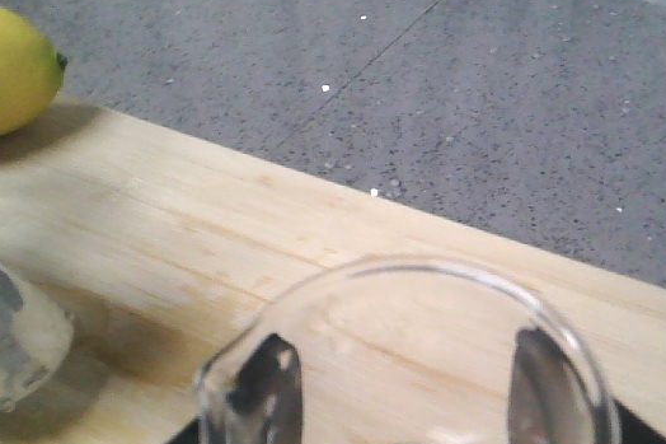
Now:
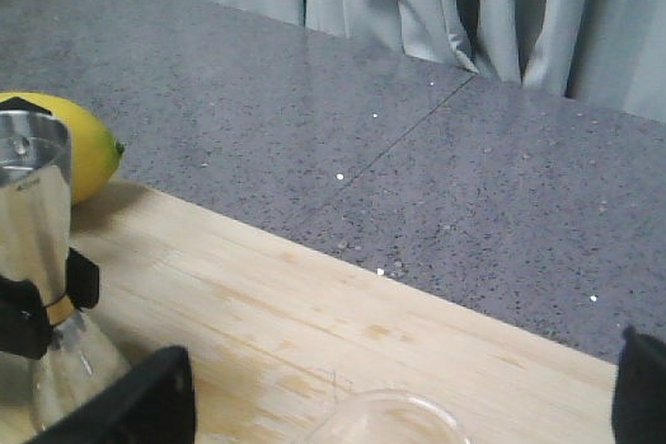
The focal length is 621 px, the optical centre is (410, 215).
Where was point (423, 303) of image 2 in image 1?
[424, 225]
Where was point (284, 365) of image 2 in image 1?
[263, 304]
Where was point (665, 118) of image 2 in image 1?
out of view
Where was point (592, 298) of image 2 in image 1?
[618, 209]
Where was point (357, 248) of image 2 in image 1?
[347, 167]
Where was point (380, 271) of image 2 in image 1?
[374, 192]
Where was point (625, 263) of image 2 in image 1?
[654, 170]
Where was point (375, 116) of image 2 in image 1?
[364, 18]
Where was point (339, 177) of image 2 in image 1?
[325, 88]
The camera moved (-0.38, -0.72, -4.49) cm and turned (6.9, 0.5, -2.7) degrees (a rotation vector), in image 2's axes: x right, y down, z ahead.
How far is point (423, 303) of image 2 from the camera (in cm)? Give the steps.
Same point in image 1: (424, 225)
Lens distortion: small
Without the rotation = (424, 225) rotated by (-6.9, -0.5, 2.7) degrees = (416, 301)
Parallax in x = 416 - 423 = -7 px, too small to triangulate
Depth ≈ 30.7 cm
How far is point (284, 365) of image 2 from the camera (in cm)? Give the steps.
Same point in image 1: (263, 304)
Lens distortion: small
Without the rotation = (263, 304) rotated by (-6.9, -0.5, 2.7) degrees = (248, 375)
Parallax in x = 248 - 284 = -36 px
Pixels from centre = 248 - 410 = -162 px
Depth = (focal length · move right - pixels from centre · move ahead) / parallax = (621 · (-0.38) - (-162) · (-4.49)) / (-36) = (-235.98 - 727.38) / (-36) = -963.36 / (-36) = 26.8 cm
